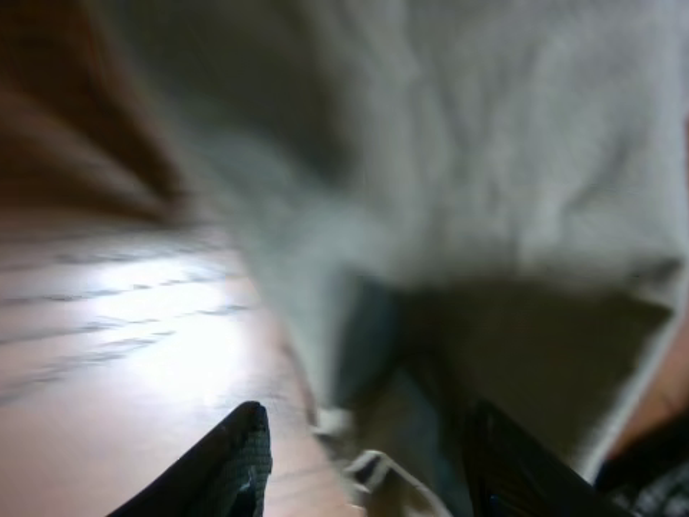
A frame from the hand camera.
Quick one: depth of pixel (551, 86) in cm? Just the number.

15.1

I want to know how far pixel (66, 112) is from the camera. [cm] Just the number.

9.7

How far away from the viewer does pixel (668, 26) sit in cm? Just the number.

15.3

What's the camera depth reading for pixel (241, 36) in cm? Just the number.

10.4

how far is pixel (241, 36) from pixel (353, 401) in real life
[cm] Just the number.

12.3

